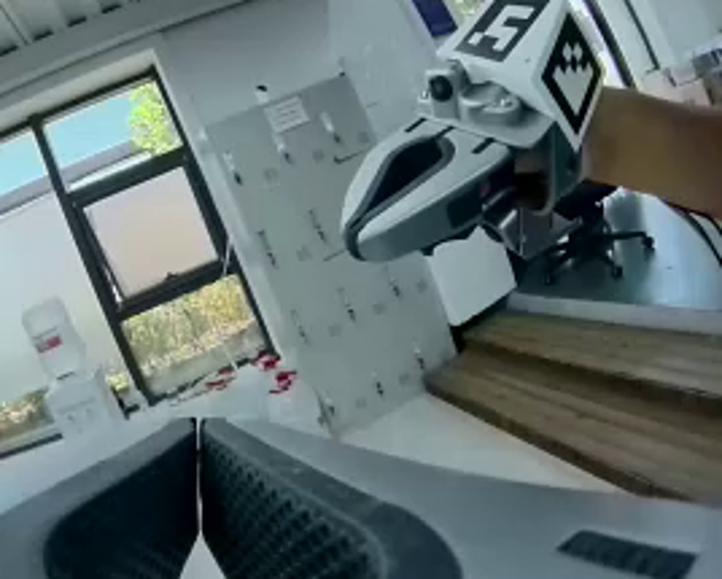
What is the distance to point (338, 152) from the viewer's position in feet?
8.27

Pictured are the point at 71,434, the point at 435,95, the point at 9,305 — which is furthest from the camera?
the point at 9,305

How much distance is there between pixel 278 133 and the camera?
2.35m

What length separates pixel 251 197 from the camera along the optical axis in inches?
90.82

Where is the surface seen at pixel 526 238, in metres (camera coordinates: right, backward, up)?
(0.117, -0.300, 0.033)

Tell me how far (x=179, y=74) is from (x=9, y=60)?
1299 mm

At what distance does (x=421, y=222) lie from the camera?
9.52 inches

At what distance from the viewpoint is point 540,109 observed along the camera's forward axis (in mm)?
233

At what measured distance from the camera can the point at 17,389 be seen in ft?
8.05

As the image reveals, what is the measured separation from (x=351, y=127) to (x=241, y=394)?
1.91 meters

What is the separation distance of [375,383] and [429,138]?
8.425ft

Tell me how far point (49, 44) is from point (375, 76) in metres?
2.40

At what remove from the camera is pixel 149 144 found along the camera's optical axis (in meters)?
2.77

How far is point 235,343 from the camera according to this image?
3.24 meters

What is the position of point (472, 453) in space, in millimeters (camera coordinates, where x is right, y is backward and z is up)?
(595, -2182, -830)

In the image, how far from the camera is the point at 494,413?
2.29m

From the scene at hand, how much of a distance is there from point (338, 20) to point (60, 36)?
2.26m

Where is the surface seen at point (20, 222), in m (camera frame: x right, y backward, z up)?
(-2.572, -2.349, 0.464)

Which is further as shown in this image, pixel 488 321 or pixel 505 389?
pixel 488 321

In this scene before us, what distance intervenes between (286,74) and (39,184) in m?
2.19

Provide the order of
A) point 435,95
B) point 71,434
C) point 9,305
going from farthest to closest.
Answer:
1. point 9,305
2. point 71,434
3. point 435,95

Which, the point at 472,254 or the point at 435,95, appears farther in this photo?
the point at 472,254
